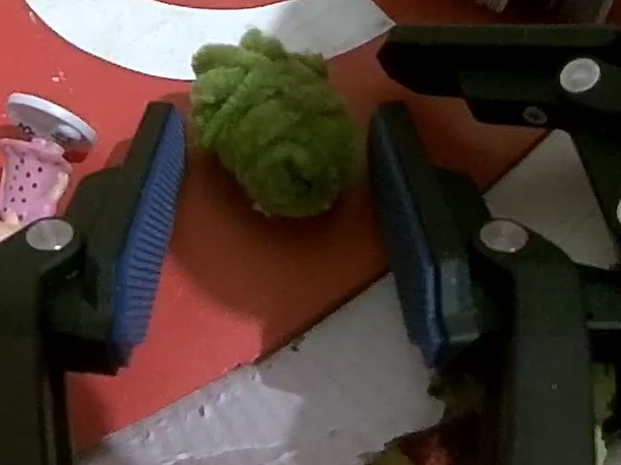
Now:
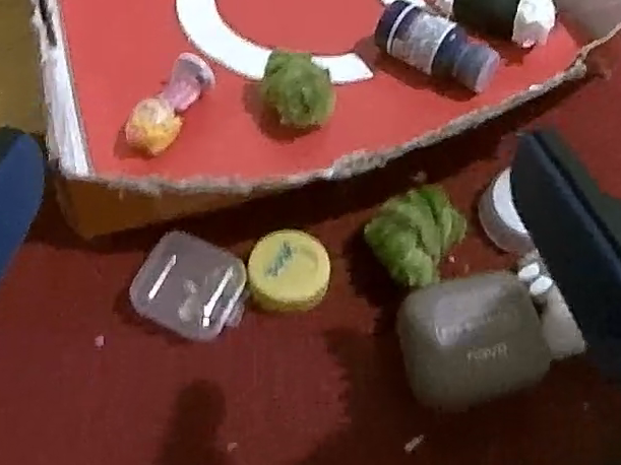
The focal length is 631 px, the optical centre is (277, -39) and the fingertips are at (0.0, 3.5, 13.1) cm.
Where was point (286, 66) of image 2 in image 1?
[242, 89]
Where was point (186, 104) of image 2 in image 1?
[52, 203]
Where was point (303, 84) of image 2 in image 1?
[291, 142]
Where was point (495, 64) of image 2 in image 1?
out of view
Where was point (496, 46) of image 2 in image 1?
out of view
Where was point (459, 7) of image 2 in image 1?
out of view
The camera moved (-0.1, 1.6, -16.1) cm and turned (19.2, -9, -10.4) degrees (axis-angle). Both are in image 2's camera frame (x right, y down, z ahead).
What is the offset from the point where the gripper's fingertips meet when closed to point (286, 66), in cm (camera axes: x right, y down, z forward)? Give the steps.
Match in image 1: (242, 89)
Lens distortion: small
Corrected for the turn = (242, 89) rotated by (-19.2, 9, 10.4) degrees = (297, 334)
Disparity in y = 334 - 66 = 268 px
Pixels from centre = 334 - (-39) = 373 px
Depth = (focal length * move down - pixels from centre * move ahead) / disparity = (631 * 1.6 - 373 * (-16.1)) / 268 = (1009.6 - (-6005.3)) / 268 = 7014.9 / 268 = 26.2 cm
Right of the camera = (x - centre x) * depth / focal length = (286 - 277) * 26.2 / 631 = 0.4 cm
Down from the camera = (y - centre y) * depth / focal length = (66 - (-39)) * 26.2 / 631 = 4.4 cm
From the fingertips = (right, down, depth) - fingertips = (0.4, 4.4, 26.2) - (0.0, 3.5, 13.1) = (0.4, 0.9, 13.1) cm
Between the fingers? no
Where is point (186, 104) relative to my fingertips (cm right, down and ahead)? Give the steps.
Match in image 1: (52, 203)
Lens distortion: significant, but it mostly cancels in the depth
Corrected for the turn = (52, 203) rotated by (-19.2, 9, 10.4) degrees = (60, 422)
Disparity in y = 422 - 104 = 318 px
Pixels from centre = 422 - (-39) = 461 px
Depth = (focal length * move down - pixels from centre * move ahead) / disparity = (631 * 1.6 - 461 * (-16.1)) / 318 = (1009.6 - (-7422.1)) / 318 = 8431.7 / 318 = 26.5 cm
Right of the camera: about -3.9 cm
Down from the camera: about 6.2 cm
From the fingertips = (right, down, depth) - fingertips = (-3.9, 6.2, 26.5) - (0.0, 3.5, 13.1) = (-3.9, 2.7, 13.4) cm
Between the fingers? no
